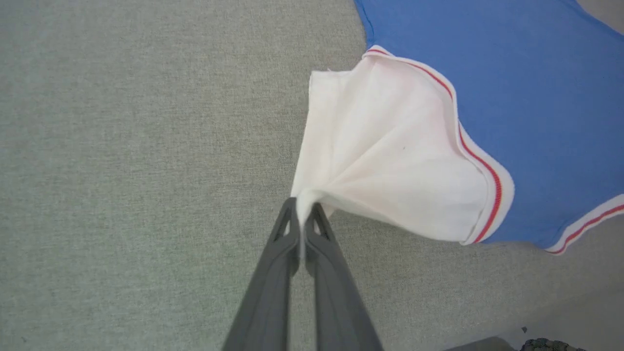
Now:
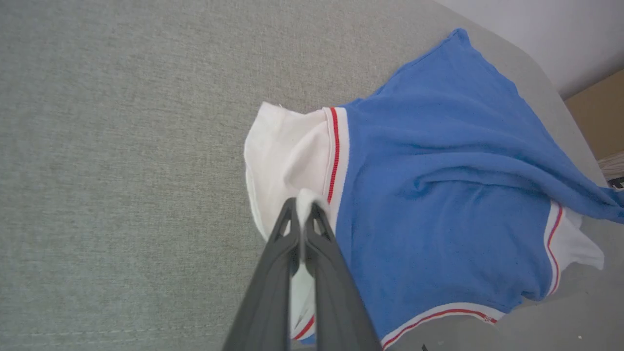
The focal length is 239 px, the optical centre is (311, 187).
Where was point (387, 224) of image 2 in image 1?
[529, 230]
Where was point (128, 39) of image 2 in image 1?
[267, 95]
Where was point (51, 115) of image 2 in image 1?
[230, 185]
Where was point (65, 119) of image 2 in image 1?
[241, 186]
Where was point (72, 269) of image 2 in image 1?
hidden
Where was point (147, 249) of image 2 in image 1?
hidden
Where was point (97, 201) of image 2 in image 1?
hidden
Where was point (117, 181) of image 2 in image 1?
hidden
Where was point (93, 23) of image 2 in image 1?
[233, 86]
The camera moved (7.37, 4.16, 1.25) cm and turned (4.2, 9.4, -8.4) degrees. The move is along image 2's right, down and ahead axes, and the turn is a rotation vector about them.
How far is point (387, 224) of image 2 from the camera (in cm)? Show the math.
Match in image 1: (529, 230)
Lens distortion: too large to triangulate
Estimated depth ≈ 19.6 cm
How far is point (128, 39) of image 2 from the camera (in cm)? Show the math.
Match in image 1: (267, 95)
Lens distortion: too large to triangulate
Estimated depth ≈ 15.5 cm
